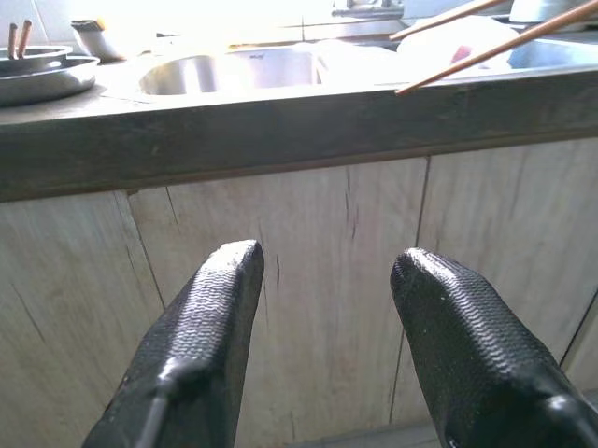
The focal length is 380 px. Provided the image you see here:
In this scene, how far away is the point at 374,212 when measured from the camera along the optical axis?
20.29 inches

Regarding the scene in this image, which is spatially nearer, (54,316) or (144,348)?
(144,348)

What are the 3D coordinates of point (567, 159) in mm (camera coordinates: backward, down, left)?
(-520, -91, -369)

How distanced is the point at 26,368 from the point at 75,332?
0.363 ft

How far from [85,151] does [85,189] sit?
0.168 ft

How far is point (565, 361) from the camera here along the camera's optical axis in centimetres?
80.8

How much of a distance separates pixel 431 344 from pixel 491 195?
520 millimetres

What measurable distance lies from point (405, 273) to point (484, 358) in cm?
3.8

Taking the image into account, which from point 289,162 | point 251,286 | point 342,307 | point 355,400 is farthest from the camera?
point 355,400

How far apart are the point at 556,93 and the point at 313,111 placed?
0.296 metres

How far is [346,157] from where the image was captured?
45.3 cm

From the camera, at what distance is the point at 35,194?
0.422 m

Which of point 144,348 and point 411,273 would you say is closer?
point 144,348

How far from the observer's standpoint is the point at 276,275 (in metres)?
0.550

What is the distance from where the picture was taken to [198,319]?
0.064m

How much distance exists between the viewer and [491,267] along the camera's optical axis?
61.3cm

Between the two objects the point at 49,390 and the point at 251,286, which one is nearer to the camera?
the point at 251,286

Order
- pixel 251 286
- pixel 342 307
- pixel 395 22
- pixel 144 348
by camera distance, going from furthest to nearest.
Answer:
pixel 395 22 → pixel 342 307 → pixel 251 286 → pixel 144 348

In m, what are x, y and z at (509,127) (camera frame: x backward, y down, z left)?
(-0.464, -0.120, -0.257)

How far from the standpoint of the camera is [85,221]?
0.460 metres

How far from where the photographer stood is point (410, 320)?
0.092 meters

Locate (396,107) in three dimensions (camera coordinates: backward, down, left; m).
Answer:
(-0.425, -0.132, -0.108)

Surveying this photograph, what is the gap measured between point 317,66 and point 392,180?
0.464m
